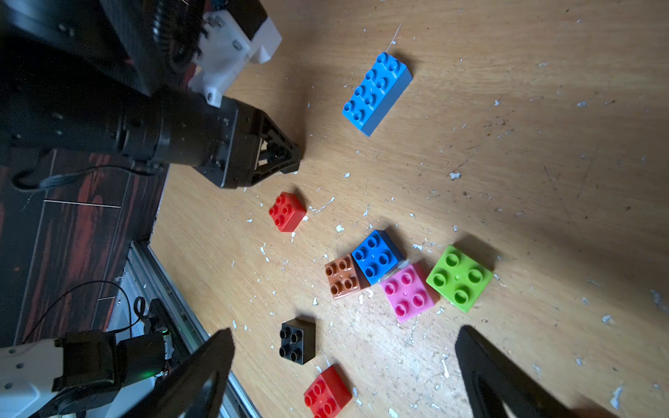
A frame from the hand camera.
Q1. If the green brick near (458, 277) were knocked straight sideways toward the farther of the photo's left and right edges, which edge would it head for, right or left?
Options: left | right
A1. left

Q2. Nudging the blue brick near (389, 77) sideways with fingers on its left side in the camera's view: toward the gripper or away from the gripper?
Options: away from the gripper | toward the gripper
A2. away from the gripper

